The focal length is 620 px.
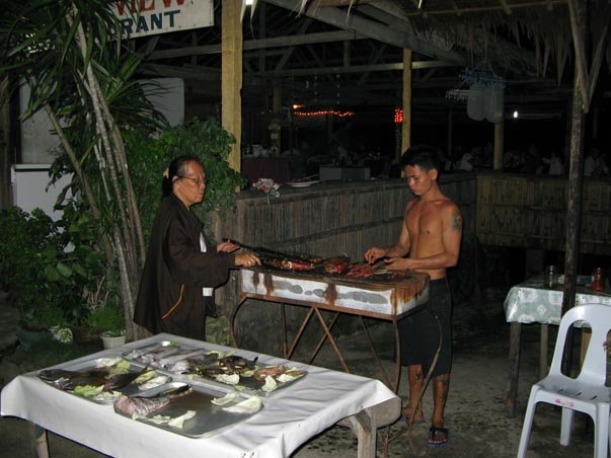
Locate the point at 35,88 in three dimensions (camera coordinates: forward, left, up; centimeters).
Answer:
(473, 204, 106)

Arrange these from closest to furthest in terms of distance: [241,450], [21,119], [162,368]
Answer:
[241,450] < [162,368] < [21,119]

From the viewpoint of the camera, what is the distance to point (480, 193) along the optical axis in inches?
427

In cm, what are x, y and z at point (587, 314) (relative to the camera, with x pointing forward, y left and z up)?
(449, -203, -62)

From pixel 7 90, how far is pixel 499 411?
502 centimetres

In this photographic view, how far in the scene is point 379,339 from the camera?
7.67 m

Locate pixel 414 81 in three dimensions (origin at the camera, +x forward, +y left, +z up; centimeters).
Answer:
(1464, -257, 347)

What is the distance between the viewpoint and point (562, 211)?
33.1ft

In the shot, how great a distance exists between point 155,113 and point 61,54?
146 centimetres

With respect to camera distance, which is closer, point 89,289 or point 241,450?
point 241,450

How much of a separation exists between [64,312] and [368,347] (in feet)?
11.2

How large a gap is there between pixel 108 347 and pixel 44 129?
410cm

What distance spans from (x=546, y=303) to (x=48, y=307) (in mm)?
4520

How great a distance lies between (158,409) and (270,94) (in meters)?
13.7

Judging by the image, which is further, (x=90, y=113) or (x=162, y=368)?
(x=90, y=113)

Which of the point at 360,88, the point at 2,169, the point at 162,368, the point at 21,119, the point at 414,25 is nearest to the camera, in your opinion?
the point at 162,368

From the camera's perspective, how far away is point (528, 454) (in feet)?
15.1

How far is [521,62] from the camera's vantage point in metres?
9.72

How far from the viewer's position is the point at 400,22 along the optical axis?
7882mm

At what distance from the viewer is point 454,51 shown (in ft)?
31.4

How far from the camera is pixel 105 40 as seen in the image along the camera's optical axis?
15.5ft

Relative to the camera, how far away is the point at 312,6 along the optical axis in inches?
252

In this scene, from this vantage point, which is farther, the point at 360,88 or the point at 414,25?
the point at 360,88
